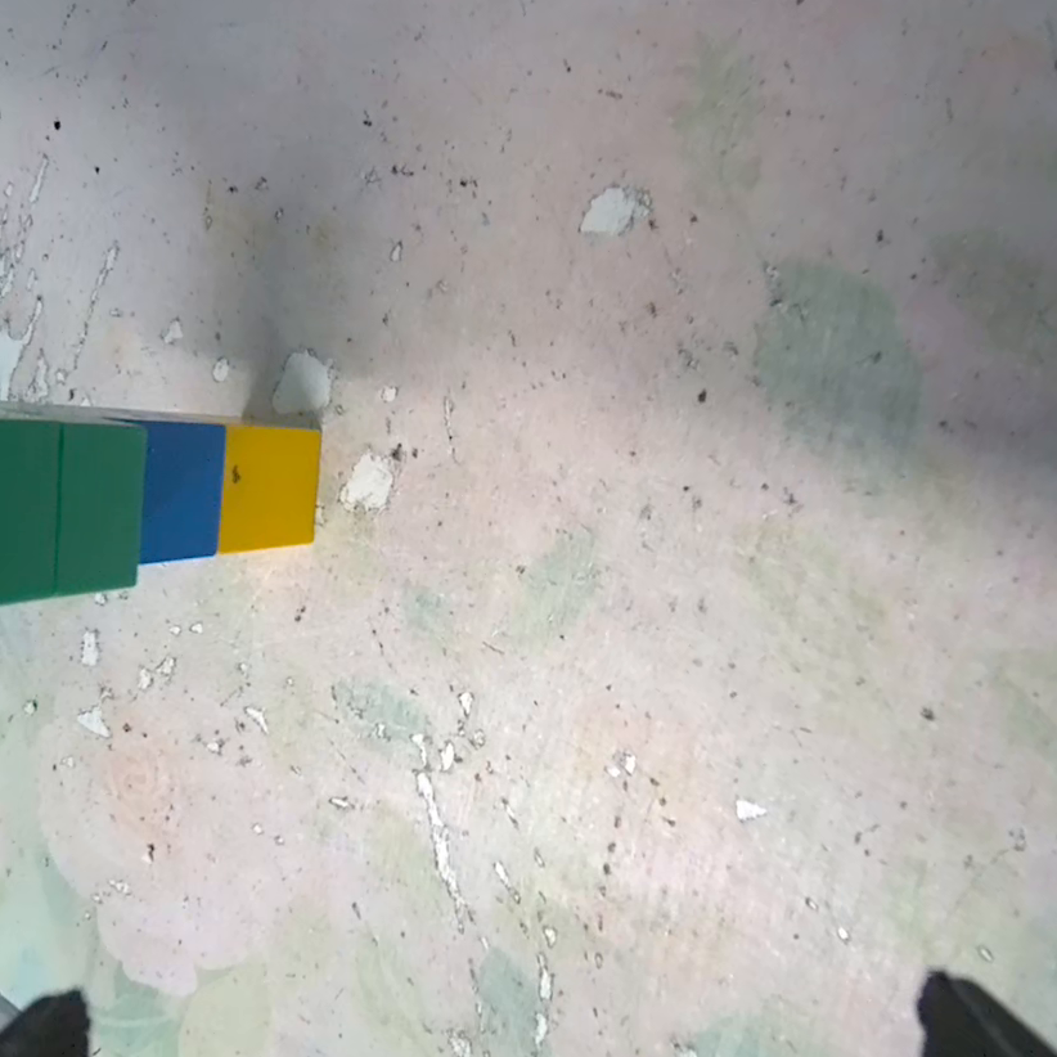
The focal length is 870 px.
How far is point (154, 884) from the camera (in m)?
0.298
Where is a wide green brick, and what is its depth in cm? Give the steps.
Position in the image: (12, 466)
Edges: (7, 602), (11, 418)
Apparent size = √((11 − 7)² + (602 − 418)²) = 184 px
Physical size ≈ 3.1 cm
Distance from the camera = focal length × physical size / apparent size = 870 × 3.1 / 184 = 14.7 cm
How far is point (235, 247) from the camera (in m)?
0.265
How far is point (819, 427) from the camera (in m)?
0.192
